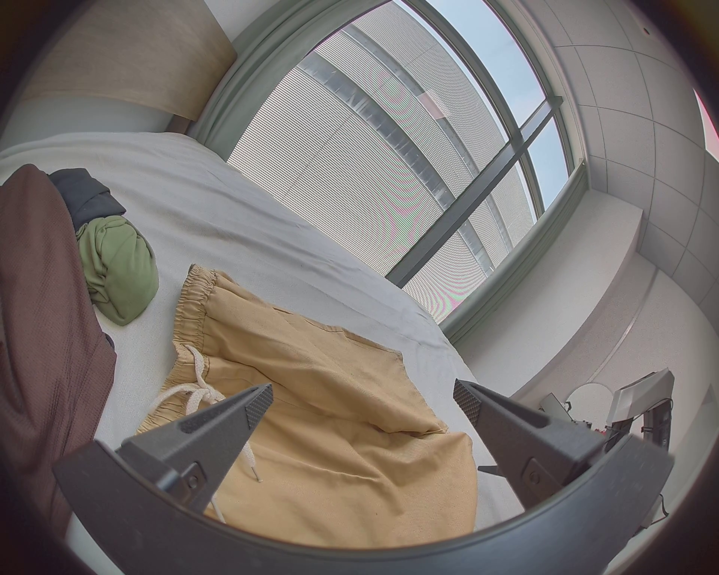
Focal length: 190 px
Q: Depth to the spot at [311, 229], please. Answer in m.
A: 0.902
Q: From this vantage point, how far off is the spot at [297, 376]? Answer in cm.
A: 16.9
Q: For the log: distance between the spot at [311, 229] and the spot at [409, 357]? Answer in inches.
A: 28.1
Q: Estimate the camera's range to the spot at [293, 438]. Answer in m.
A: 0.158
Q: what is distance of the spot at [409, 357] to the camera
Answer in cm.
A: 54.1
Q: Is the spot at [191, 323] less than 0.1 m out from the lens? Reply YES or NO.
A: NO
